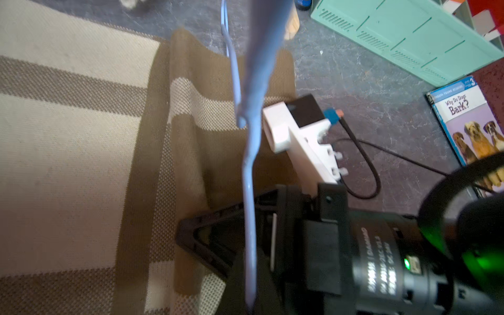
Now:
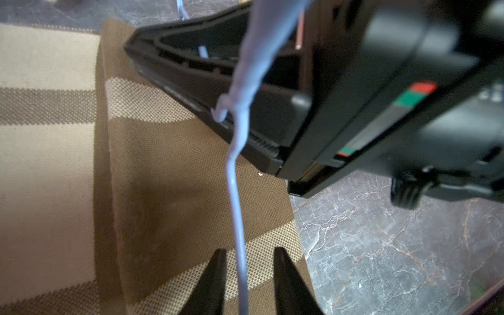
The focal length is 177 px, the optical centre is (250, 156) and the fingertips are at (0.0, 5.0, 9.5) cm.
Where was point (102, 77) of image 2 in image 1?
[167, 78]
